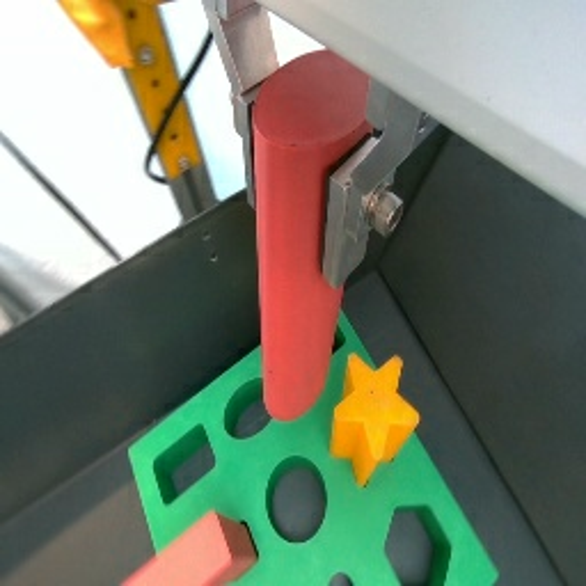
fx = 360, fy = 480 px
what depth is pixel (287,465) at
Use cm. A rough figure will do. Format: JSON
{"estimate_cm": 34}
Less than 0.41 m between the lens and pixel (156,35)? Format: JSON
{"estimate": true}
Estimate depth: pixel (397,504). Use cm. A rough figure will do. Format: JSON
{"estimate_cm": 30}
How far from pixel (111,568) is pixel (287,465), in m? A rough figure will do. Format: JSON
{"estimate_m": 0.19}
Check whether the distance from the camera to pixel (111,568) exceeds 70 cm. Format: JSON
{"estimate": false}
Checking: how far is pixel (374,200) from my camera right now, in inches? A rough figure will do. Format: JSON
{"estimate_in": 5}
